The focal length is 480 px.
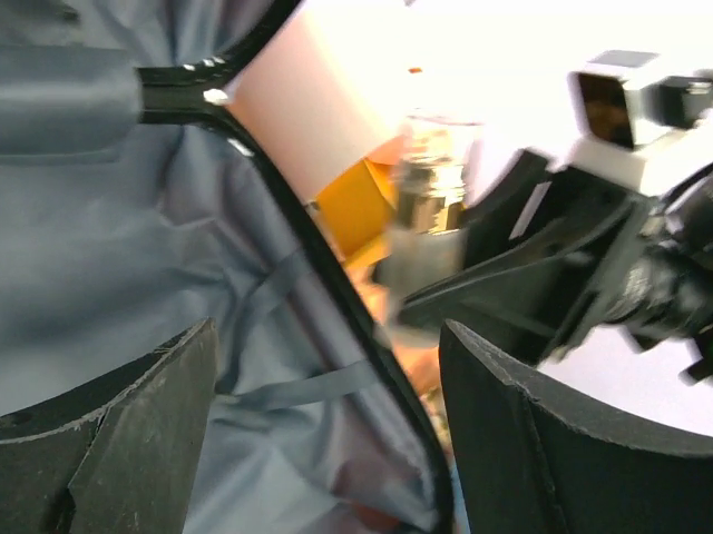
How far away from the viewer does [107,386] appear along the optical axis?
88mm

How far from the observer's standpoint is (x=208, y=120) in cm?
40.2

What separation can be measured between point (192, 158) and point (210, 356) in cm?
32.3

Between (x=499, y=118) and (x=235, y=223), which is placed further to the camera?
(x=499, y=118)

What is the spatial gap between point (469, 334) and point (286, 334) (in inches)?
13.08

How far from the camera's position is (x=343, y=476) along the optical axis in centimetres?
44.3

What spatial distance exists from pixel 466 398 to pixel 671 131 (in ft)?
0.65

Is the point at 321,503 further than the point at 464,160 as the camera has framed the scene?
Yes

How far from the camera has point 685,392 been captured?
2.281 ft

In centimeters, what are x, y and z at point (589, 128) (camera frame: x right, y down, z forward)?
(12.1, -7.2, 25.6)

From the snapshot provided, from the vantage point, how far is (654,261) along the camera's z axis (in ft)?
0.86

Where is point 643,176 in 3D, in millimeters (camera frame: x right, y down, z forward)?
(136, -43, 235)

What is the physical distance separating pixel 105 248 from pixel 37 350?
0.12 m

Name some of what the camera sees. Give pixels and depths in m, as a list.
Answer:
- blurred bottle (430,200): 0.218 m

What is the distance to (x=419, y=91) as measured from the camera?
1.539 feet

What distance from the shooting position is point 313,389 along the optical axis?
0.43 m

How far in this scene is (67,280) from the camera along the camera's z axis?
0.35 meters

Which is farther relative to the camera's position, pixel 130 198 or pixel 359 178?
pixel 359 178
